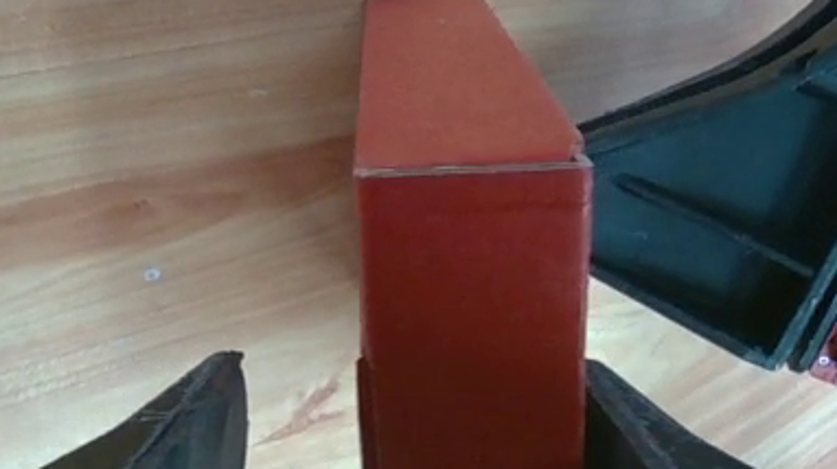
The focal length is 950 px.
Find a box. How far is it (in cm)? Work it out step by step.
Position in the image: (476, 296)
Endpoints: (358, 383), (583, 383)
Apparent size = 583 - 358 = 225 px
Physical size ~ 2.6 cm
Distance = focal length * physical size / apparent size = 950 * 2.6 / 225 = 11.0 cm
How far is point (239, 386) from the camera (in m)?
0.141
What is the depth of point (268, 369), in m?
0.229
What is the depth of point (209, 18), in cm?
19.2
